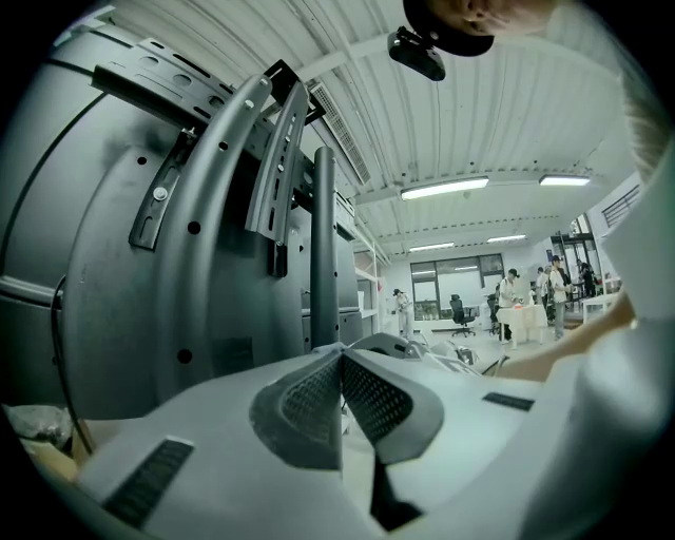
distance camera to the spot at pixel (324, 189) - 0.3 m
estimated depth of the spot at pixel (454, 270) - 4.2 m
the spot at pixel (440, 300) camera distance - 4.3 m
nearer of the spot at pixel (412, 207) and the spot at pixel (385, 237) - The spot at pixel (412, 207)
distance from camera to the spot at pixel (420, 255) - 4.7 m
